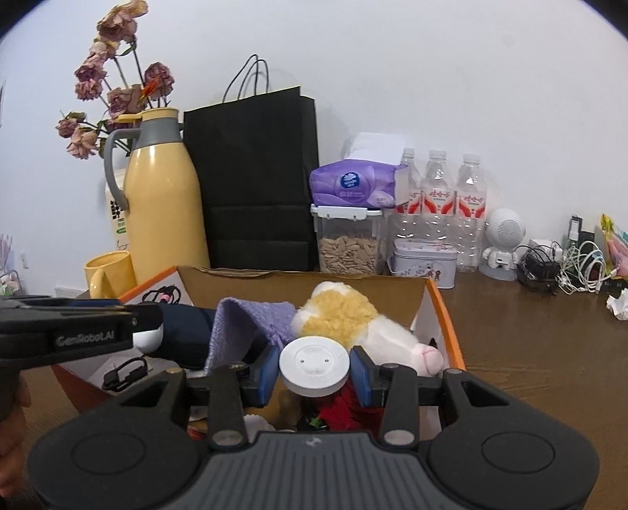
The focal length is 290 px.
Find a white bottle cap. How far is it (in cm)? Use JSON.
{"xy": [313, 363], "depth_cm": 12.9}
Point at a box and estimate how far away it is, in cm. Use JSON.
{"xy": [349, 234], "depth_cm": 44.8}
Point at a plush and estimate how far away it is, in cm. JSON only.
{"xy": [336, 312], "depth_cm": 19.4}
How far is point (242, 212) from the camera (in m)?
0.50
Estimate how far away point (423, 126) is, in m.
0.47
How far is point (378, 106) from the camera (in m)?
0.47
